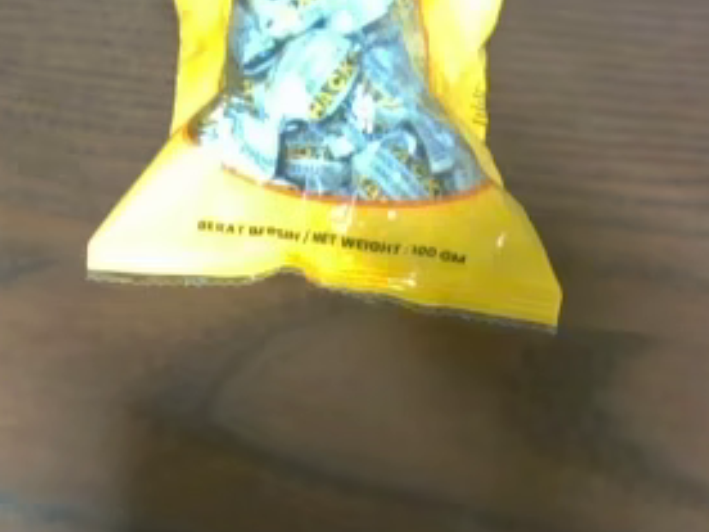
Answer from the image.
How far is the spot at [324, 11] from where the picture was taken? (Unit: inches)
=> 8.5 inches
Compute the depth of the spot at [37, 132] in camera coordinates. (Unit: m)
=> 0.224 meters
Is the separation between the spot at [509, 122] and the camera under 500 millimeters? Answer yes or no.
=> yes
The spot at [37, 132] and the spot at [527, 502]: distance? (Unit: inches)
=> 6.4 inches
